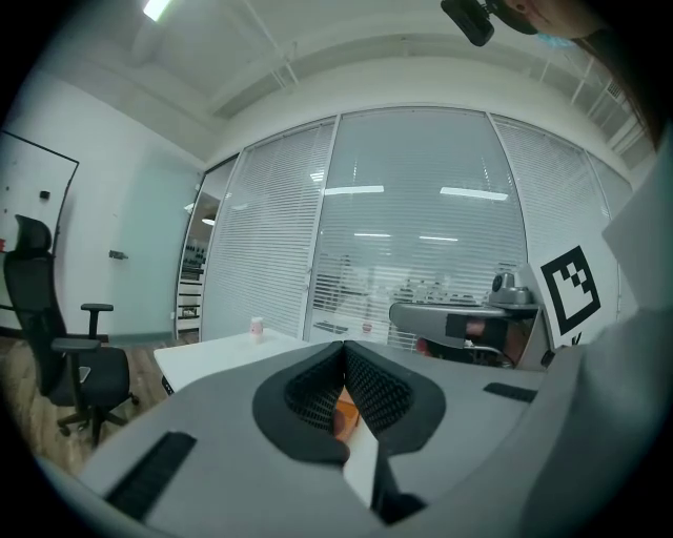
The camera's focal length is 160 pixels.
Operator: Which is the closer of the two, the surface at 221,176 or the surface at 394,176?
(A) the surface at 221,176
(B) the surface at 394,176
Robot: (B)
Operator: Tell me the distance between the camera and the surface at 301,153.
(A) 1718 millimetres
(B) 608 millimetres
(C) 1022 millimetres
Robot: (C)
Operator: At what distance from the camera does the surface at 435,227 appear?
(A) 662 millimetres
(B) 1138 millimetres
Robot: (A)
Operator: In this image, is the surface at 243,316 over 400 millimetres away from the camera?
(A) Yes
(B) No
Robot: (A)
